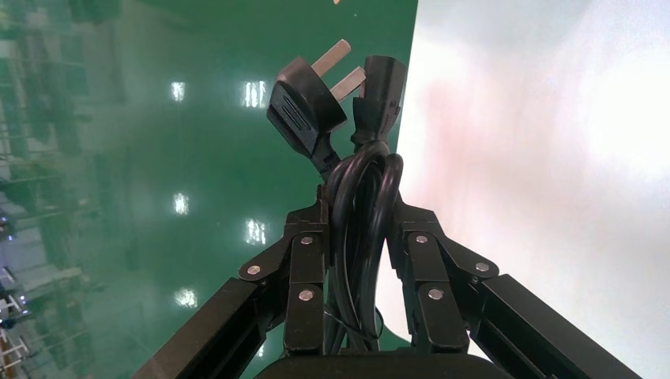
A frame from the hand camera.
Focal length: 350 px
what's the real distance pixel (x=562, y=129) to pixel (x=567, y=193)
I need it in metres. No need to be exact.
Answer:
approx 0.10m
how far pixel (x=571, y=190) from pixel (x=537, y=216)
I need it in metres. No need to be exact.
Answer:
Somewhere around 0.06m.
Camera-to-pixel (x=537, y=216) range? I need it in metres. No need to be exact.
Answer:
0.54m.
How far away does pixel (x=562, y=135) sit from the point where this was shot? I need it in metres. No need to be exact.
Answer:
That's 0.51m.
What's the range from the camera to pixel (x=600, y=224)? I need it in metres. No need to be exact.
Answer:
0.50m or so.
